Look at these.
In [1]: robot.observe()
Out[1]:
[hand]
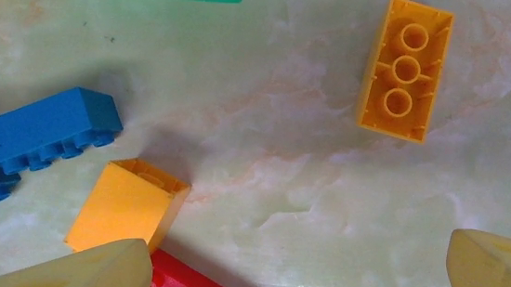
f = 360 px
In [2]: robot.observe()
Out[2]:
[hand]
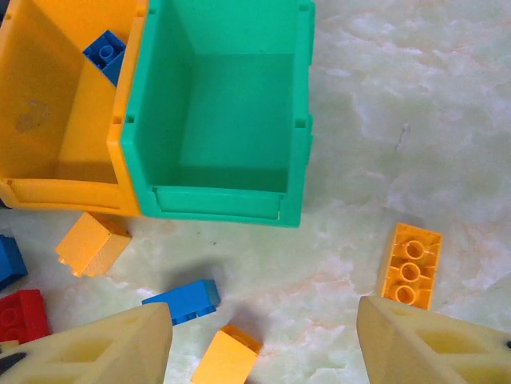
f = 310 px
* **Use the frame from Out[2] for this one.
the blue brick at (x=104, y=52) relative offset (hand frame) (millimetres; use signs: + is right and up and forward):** (-139, 70, 232)
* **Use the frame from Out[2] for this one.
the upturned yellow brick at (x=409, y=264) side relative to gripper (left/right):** right
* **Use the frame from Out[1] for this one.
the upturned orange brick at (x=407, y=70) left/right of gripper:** right
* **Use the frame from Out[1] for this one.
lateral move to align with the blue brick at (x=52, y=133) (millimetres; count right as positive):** -103
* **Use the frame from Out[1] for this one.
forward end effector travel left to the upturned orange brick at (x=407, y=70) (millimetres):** 96
